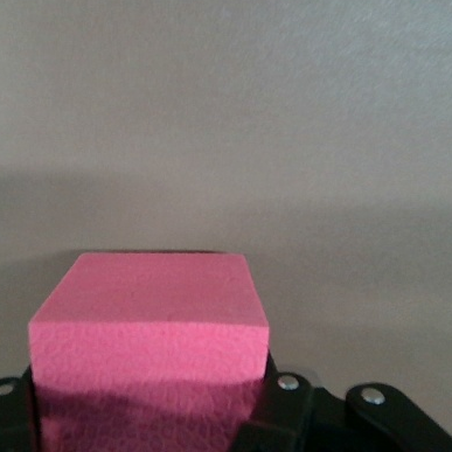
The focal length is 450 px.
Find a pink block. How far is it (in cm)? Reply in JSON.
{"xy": [151, 341], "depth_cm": 11.0}
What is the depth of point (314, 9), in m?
0.170
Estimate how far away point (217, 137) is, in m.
0.177
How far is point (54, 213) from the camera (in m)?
0.182
